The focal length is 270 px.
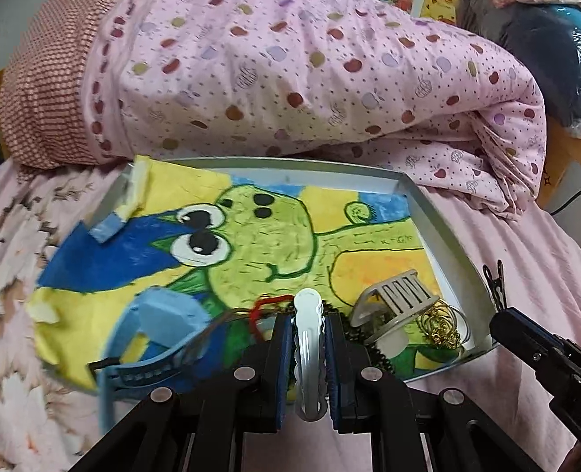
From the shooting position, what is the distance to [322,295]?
214 mm

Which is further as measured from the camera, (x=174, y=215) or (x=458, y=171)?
(x=458, y=171)

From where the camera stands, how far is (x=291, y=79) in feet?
0.792

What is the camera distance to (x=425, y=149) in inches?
14.16

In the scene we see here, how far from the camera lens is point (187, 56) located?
0.224 metres

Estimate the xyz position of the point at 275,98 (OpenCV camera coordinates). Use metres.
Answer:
(-0.017, -0.142, 0.255)

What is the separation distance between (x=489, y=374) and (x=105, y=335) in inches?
12.17

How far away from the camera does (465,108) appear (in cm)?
27.6

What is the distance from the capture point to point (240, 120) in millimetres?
271

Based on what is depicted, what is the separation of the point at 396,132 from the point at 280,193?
20.8 cm

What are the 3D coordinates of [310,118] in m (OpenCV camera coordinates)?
(0.020, -0.126, 0.270)

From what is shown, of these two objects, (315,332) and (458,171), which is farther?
(458,171)

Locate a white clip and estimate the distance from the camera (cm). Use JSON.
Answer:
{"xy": [307, 334], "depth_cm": 11.1}

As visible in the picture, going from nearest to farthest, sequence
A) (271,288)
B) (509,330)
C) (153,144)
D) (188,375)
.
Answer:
(509,330)
(188,375)
(271,288)
(153,144)

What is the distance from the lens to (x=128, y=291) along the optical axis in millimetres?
190

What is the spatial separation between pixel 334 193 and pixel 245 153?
11.8 centimetres

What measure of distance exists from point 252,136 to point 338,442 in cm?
29.9

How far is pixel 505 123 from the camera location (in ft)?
0.926
